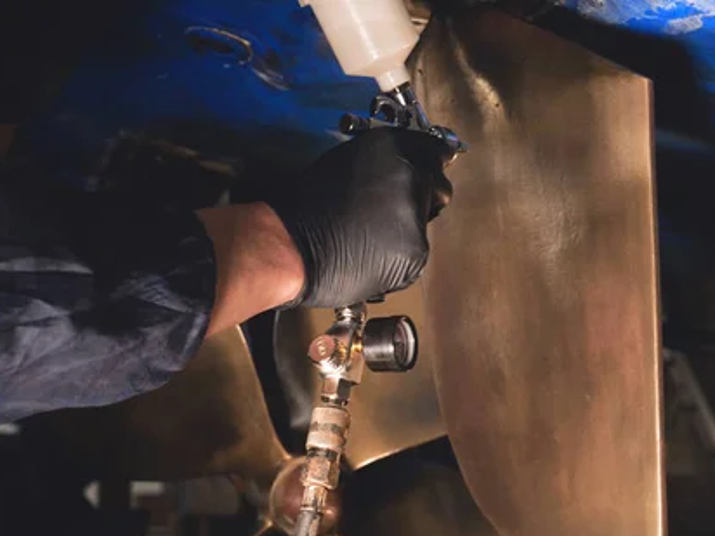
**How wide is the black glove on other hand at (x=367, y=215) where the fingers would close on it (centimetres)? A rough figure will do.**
9 centimetres.

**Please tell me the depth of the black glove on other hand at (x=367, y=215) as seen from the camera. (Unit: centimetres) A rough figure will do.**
83 centimetres.

